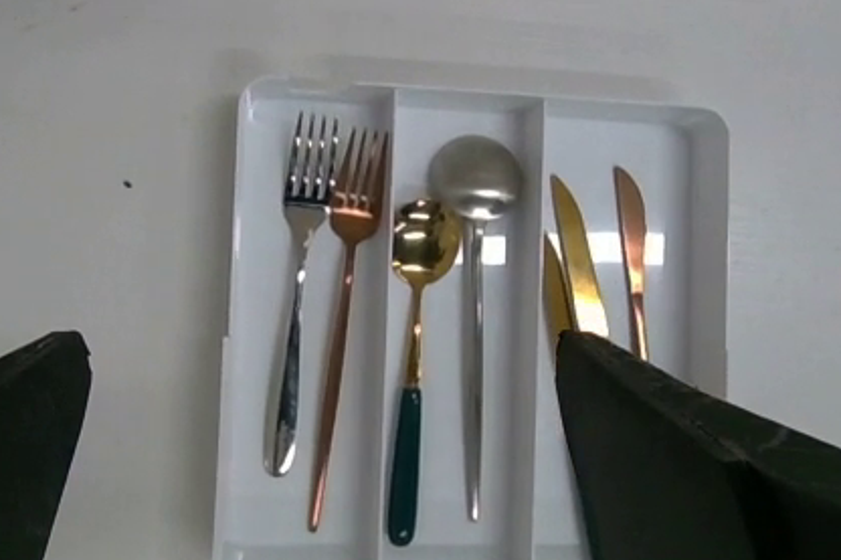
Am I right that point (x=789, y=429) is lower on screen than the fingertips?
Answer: yes
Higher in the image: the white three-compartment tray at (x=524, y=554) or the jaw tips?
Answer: the jaw tips
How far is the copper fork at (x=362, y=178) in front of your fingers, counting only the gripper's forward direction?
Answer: roughly 8.8 inches
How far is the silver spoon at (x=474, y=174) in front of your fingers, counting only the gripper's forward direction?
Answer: roughly 8.9 inches
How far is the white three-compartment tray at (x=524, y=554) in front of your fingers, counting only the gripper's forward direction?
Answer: roughly 2.5 inches
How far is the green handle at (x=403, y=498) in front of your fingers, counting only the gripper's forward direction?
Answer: roughly 3.4 inches
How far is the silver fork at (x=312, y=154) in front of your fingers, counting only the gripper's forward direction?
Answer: roughly 9.2 inches
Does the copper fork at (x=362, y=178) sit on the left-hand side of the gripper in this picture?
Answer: no
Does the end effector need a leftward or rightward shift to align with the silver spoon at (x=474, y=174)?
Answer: right
